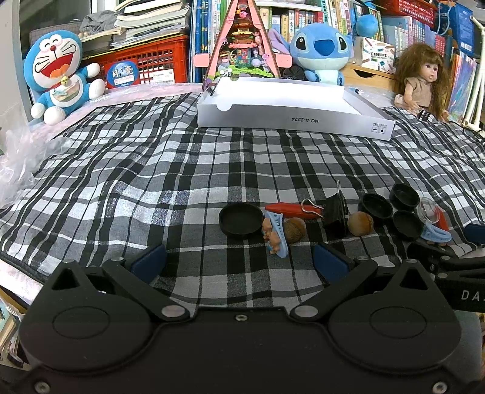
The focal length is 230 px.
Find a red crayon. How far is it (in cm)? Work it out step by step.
Position in the image: (288, 210)
Edge pixels: (267, 210), (322, 211)
Span in the image = sqrt((322 - 267)^2 + (211 - 210)^2) = 55 px
Physical span ≈ 4.4 cm
Depth = focal length * physical span / span in the image = 230 * 4.4 / 55 = 18.4 cm
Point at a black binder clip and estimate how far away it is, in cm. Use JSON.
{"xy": [335, 212], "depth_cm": 16.5}
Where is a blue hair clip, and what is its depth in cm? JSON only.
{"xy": [276, 233], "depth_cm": 14.6}
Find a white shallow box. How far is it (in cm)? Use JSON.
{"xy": [291, 117], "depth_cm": 28.6}
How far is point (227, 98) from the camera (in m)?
0.40
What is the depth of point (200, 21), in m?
0.45
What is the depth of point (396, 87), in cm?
51.2
